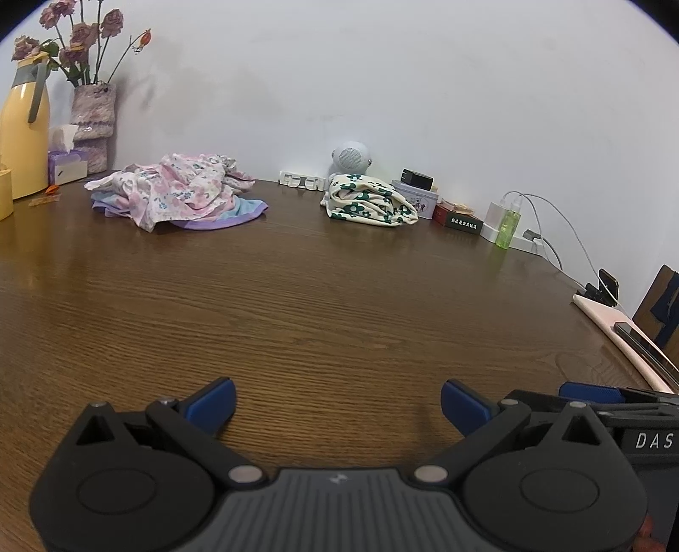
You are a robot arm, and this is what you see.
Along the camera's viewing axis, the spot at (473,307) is 12.6 in out.
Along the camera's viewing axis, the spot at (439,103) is 23.9 in out.
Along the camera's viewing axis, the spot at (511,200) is 28.4 in out.
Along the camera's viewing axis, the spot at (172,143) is 25.1 in out.
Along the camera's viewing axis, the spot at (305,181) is 26.4 in out.
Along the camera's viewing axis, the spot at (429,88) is 23.2 in out.
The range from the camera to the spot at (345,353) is 8.3 in.
